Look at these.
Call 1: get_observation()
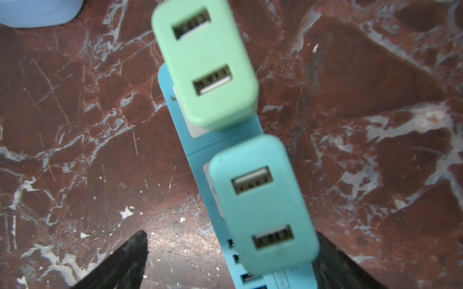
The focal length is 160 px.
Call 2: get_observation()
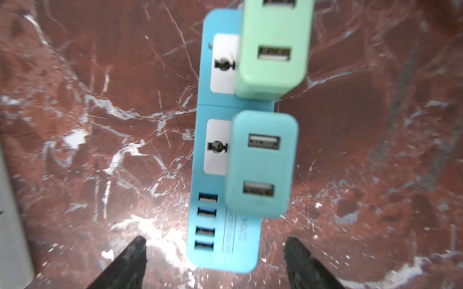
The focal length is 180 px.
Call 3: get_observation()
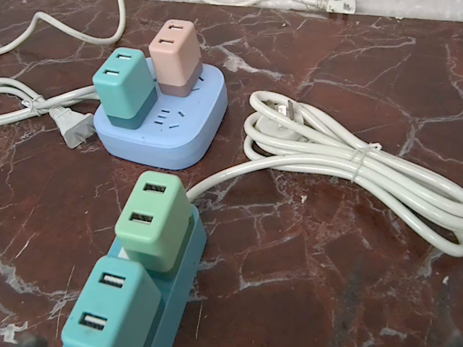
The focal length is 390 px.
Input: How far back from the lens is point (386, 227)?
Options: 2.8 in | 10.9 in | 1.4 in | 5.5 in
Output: 10.9 in
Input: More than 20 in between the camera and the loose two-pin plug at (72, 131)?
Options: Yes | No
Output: No
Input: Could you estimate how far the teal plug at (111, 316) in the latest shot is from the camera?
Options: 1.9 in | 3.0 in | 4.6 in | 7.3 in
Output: 7.3 in
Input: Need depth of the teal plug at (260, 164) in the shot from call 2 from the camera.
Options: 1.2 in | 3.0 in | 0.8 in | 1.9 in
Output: 3.0 in
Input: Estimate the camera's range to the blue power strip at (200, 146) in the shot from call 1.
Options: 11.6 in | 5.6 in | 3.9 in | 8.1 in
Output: 3.9 in
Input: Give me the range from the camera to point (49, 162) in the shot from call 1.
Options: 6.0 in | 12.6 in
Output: 6.0 in
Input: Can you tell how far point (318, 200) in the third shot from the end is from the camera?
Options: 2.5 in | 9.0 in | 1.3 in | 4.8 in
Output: 4.8 in
